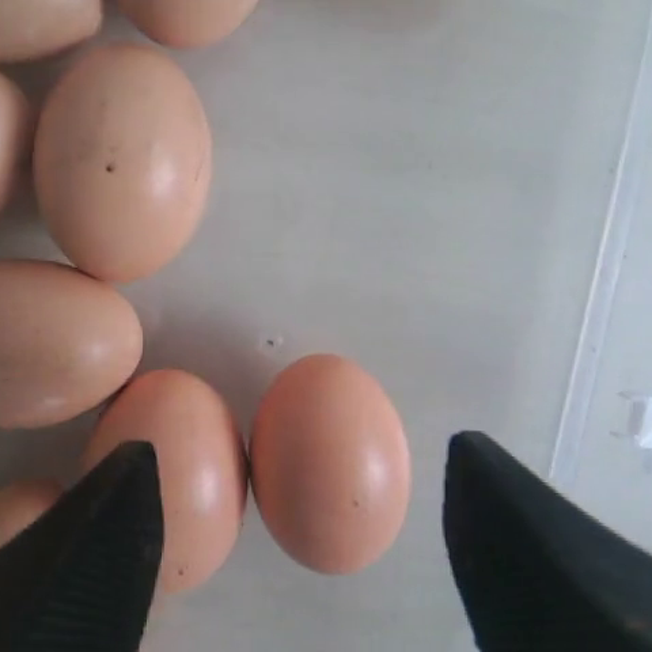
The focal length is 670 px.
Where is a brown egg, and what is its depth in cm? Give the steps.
Location: (329, 454)
Edge pixels: (330, 356), (330, 573)
Size in pixels = 573 - 356 = 217 px
Physical size: about 5.2 cm
Depth = focal length * physical size / size in pixels = 670 * 5.2 / 217 = 16.1 cm
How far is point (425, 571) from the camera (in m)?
0.109
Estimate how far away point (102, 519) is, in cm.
8.9
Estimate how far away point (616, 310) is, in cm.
21.7
